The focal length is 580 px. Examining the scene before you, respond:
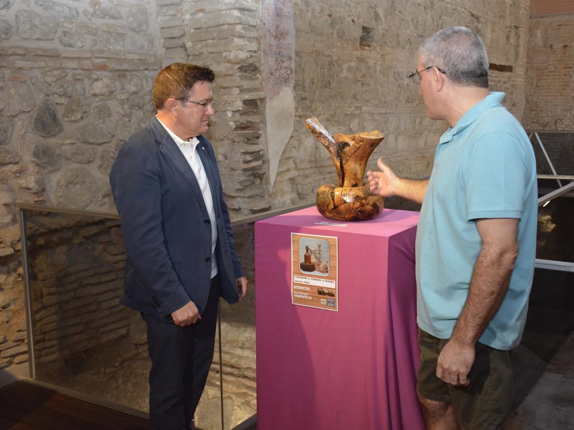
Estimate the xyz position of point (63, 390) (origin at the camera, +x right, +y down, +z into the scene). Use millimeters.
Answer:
(-1266, 997, 3322)

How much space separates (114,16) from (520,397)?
11.9 feet

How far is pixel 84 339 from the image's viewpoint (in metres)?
3.30

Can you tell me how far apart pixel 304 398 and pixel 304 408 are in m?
0.04

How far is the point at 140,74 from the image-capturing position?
447cm

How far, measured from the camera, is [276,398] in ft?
8.05

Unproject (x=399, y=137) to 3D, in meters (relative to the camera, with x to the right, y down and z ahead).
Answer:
(1.36, -0.94, 6.99)

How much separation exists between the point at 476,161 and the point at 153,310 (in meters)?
1.28

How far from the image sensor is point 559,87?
482 inches

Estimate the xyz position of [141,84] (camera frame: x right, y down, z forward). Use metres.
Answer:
(-1.12, -1.00, 4.48)

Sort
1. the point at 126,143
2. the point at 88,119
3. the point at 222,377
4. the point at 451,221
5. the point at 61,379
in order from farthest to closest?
1. the point at 88,119
2. the point at 61,379
3. the point at 222,377
4. the point at 126,143
5. the point at 451,221

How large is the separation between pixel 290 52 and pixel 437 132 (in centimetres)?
369

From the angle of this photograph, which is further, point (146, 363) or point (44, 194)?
point (44, 194)

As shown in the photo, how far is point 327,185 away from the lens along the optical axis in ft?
7.91

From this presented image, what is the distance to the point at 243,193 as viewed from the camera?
4.58 metres

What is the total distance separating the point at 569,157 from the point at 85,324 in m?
8.01

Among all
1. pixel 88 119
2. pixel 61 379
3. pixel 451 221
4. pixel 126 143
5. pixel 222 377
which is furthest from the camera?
pixel 88 119

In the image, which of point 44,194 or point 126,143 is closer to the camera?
point 126,143

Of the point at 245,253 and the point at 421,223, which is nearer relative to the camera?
the point at 421,223

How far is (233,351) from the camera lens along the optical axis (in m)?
2.80

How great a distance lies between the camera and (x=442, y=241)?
1.77m

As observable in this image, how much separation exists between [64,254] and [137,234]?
1466mm

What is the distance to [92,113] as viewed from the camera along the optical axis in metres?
4.13
